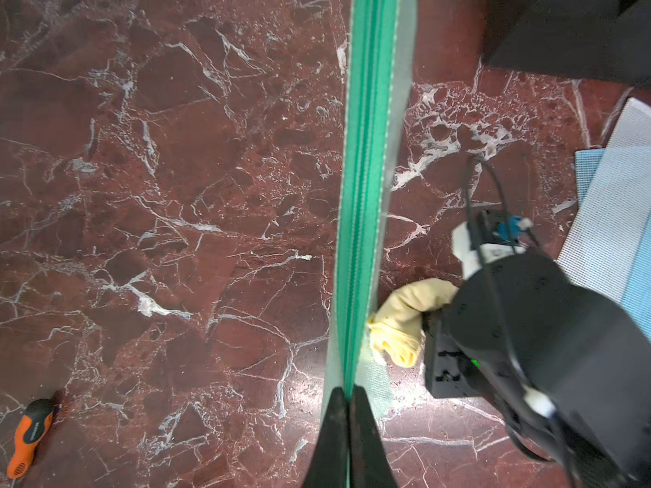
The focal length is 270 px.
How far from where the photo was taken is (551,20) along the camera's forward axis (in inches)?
9.89

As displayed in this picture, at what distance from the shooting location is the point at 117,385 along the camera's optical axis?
0.349 m

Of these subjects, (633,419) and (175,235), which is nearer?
(633,419)

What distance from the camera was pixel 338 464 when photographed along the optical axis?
0.207 feet

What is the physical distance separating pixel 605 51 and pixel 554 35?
0.067 metres

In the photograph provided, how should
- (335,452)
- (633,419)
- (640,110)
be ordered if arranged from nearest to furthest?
(335,452), (633,419), (640,110)

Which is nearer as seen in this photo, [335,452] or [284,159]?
[335,452]

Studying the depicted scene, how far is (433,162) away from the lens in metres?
0.336

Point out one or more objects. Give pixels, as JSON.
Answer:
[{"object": "bag", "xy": [366, 169]}]

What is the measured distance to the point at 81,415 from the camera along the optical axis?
0.350 metres

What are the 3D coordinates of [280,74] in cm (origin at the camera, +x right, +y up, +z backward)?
(-5.6, 20.3, -35.3)

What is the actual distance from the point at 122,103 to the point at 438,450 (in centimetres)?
56.2

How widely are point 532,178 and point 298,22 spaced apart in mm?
355

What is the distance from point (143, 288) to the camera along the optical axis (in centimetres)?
35.3

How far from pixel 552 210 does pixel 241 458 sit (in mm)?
479

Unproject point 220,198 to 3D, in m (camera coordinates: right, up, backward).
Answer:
(-0.129, 0.053, -0.351)

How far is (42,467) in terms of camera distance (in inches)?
13.81

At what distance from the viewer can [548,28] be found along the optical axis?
261mm
